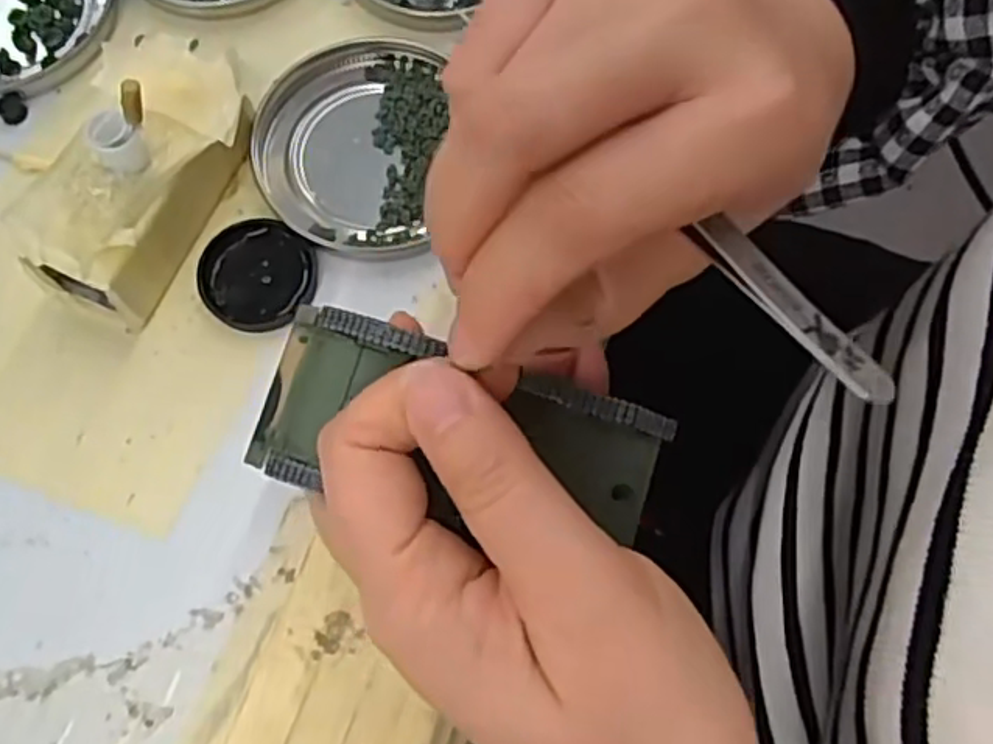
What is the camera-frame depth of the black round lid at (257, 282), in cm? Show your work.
Opposite edges: (195, 276), (317, 276)
Actual size across the line of sight: about 3.8 cm
Size in the image = 317 - 195 = 122 px
Focal length: about 870 px
Distance = focal length * actual size / size in the image = 870 * 3.8 / 122 = 27.1 cm
